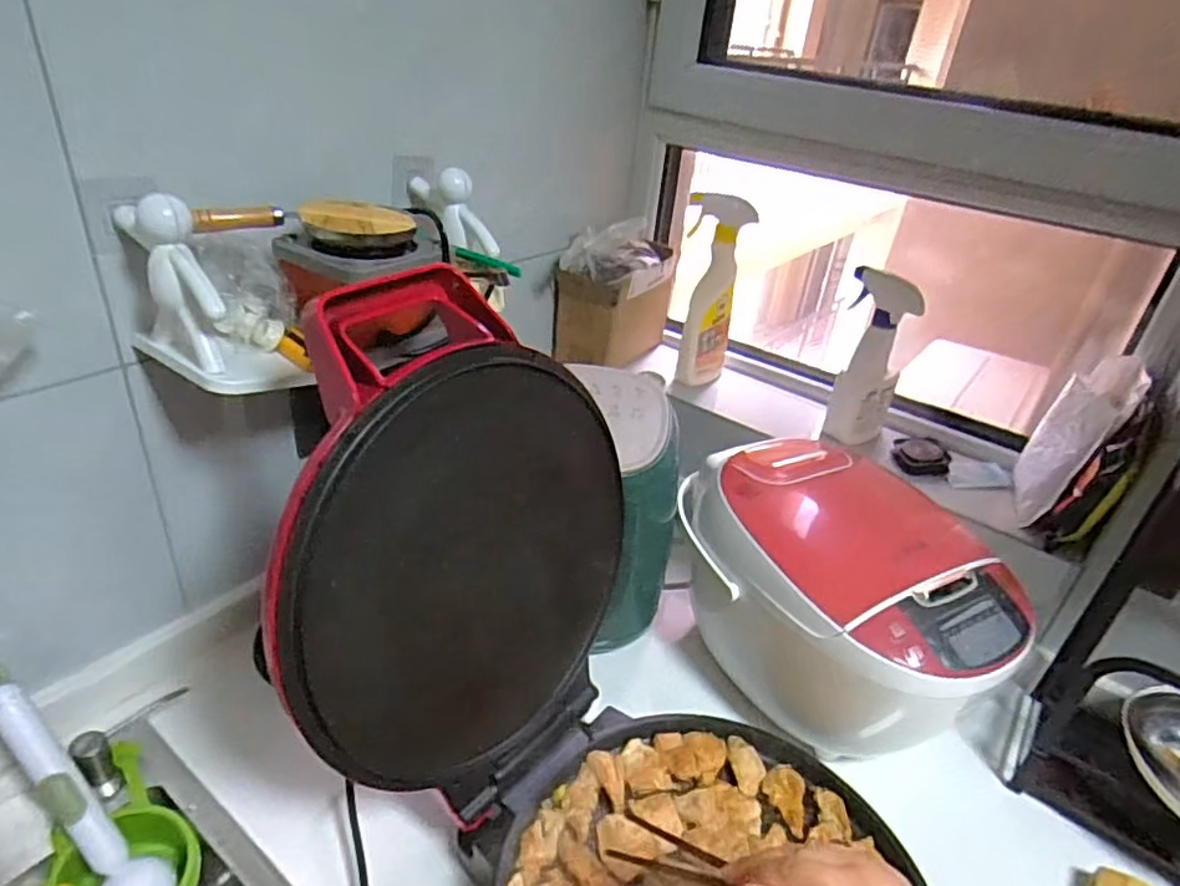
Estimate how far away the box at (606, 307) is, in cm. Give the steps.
Endpoints: (647, 243), (647, 354)
Actual size ≈ 17.2 cm
Size in the image = 354 - 243 = 111 px
Focal length ≈ 710 px
Depth = focal length × actual size / size in the image = 710 × 17.2 / 111 = 110.0 cm
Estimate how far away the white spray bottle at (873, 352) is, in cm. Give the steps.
Endpoints: (892, 273), (856, 446)
Actual size ≈ 22.9 cm
Size in the image = √((892 - 856)² + (446 - 273)²) = 177 px
Depth = focal length × actual size / size in the image = 710 × 22.9 / 177 = 91.9 cm
